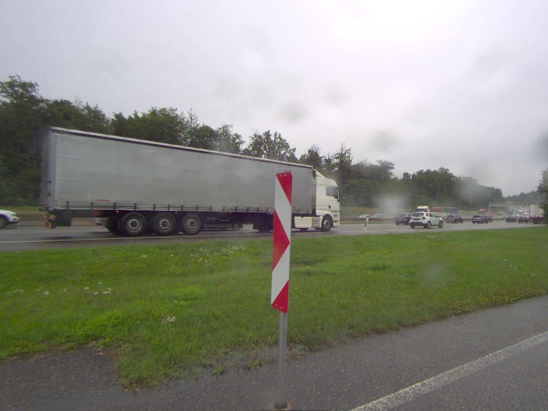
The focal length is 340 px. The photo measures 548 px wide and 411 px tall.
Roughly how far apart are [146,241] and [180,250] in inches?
54.4

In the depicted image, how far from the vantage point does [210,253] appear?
10011 mm

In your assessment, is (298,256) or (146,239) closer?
(298,256)

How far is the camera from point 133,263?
27.7 ft

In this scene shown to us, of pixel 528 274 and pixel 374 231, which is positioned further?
pixel 374 231

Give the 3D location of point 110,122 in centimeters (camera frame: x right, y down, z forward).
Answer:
(-3830, -1873, 8201)

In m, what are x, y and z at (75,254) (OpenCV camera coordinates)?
(-4.86, 1.17, 8.58)

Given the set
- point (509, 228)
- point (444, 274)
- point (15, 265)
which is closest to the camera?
point (444, 274)

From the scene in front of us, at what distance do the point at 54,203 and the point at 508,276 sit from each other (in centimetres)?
1441

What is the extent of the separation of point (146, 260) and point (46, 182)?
6.76 m

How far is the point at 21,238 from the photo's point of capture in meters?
12.0

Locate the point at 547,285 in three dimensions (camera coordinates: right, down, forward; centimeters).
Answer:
(532, 150, 623)

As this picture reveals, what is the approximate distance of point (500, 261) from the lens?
7.95 m

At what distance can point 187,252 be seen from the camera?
10023 mm

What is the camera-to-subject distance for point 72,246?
944 centimetres

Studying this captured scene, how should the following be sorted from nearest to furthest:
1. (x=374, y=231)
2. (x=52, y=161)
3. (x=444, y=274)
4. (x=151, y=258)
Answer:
(x=444, y=274)
(x=151, y=258)
(x=52, y=161)
(x=374, y=231)

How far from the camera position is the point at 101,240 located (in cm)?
1119

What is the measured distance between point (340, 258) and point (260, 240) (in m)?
3.58

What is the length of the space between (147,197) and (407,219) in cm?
2429

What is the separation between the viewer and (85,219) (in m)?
15.1

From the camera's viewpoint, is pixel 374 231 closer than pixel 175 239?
No

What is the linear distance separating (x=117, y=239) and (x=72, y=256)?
10.8ft

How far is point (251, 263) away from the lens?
31.9ft
